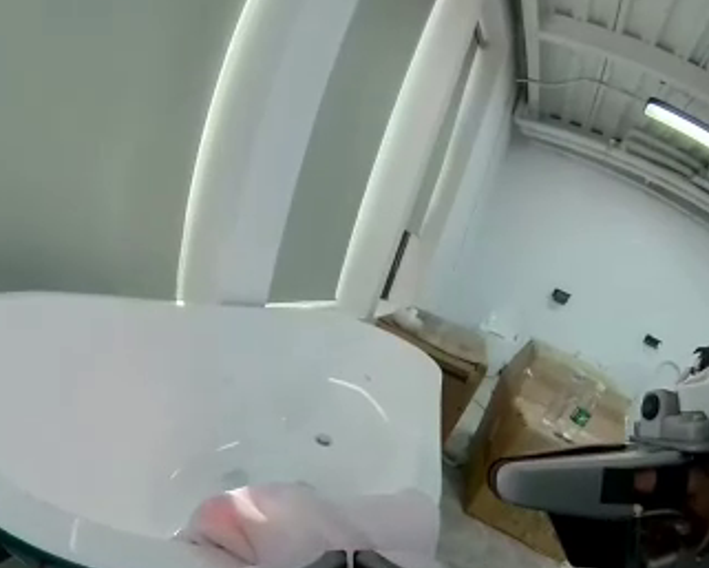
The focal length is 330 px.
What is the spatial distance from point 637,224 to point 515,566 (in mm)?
3556

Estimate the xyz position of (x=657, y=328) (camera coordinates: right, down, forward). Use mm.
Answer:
(3116, 234, 2794)

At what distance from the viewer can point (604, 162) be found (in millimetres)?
3037

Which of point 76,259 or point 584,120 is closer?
point 76,259

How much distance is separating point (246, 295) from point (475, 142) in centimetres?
213.6

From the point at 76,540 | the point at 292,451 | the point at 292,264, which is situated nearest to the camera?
the point at 76,540

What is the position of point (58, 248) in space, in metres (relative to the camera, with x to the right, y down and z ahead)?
(-0.642, -0.122, 0.615)

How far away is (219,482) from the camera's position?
72.8 centimetres

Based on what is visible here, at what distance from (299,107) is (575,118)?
138.87 inches

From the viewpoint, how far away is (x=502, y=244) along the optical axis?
11.586 feet

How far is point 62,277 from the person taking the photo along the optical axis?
2.083 ft

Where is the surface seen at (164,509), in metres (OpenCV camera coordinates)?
(-0.454, 0.496, 0.587)

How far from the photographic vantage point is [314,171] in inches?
53.51

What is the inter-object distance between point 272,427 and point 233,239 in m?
0.604

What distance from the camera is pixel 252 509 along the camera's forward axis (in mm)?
150

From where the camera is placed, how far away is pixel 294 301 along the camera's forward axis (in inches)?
60.49

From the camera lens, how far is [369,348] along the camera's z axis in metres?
1.211

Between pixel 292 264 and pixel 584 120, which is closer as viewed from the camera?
pixel 292 264

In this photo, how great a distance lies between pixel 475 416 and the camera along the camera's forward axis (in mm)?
1918

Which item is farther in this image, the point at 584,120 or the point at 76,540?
the point at 584,120

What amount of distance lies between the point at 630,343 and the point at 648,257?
90.2 cm

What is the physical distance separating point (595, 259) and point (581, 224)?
38.5cm

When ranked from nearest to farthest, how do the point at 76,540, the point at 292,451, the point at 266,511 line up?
the point at 76,540 → the point at 266,511 → the point at 292,451
